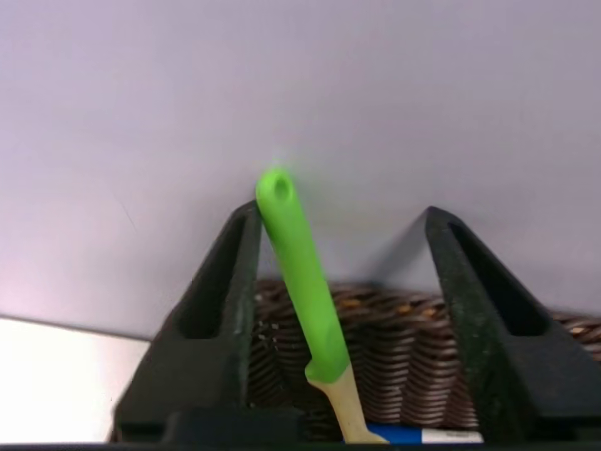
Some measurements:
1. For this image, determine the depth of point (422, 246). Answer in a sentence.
The z-distance from the camera to point (422, 246) is 137 millimetres.
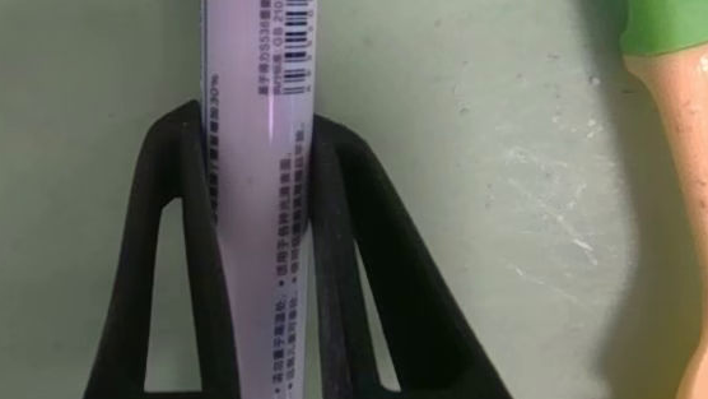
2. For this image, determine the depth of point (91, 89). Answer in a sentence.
The z-distance from the camera to point (91, 89) is 116 millimetres.
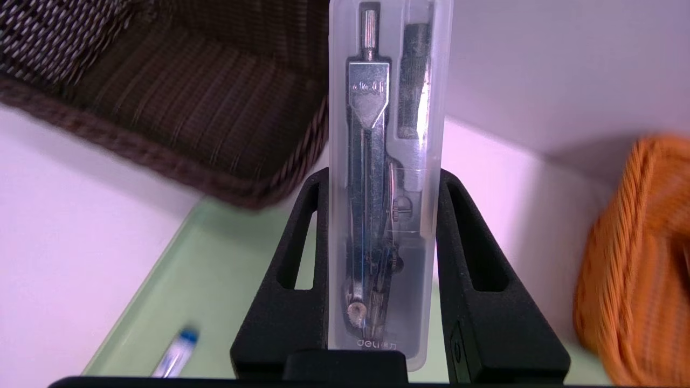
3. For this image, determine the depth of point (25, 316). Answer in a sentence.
The z-distance from the camera to point (25, 316) is 266 millimetres.
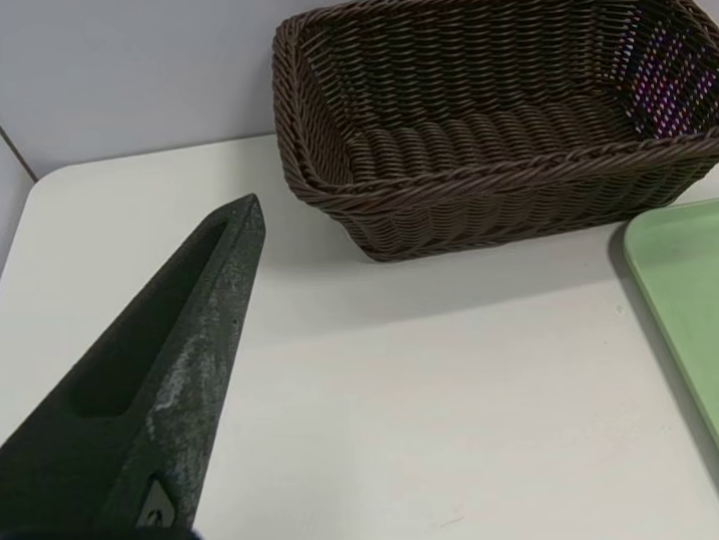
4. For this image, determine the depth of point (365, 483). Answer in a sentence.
The z-distance from the camera to point (365, 483) is 355 millimetres.
